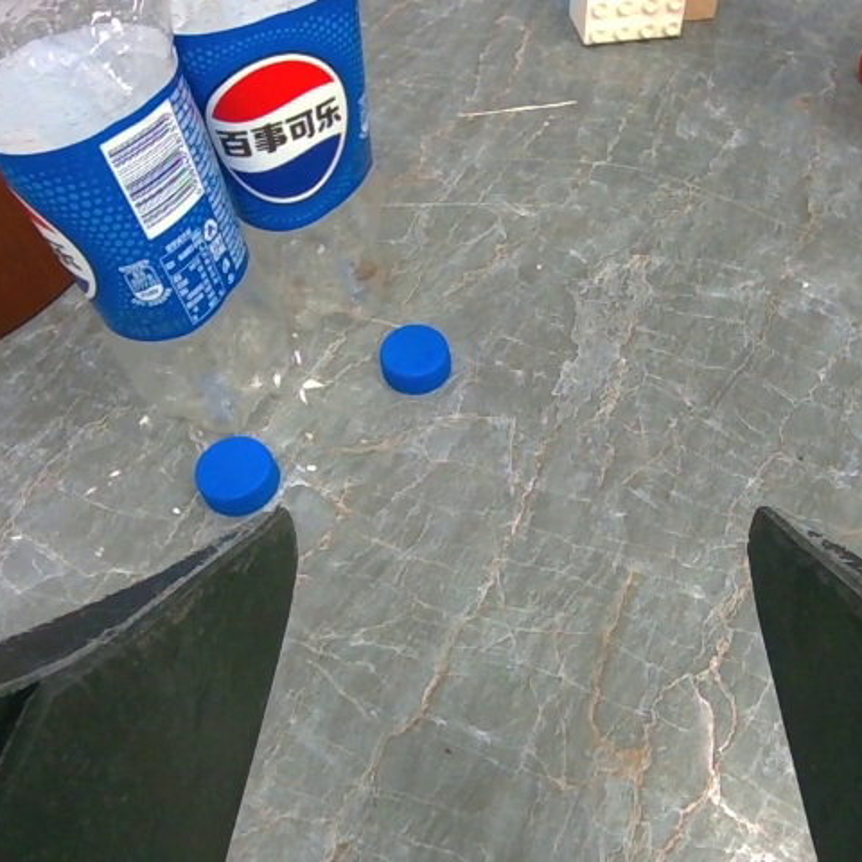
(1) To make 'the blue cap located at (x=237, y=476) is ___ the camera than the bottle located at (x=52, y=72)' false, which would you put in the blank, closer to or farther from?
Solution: closer to
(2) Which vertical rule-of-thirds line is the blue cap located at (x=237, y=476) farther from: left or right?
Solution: right
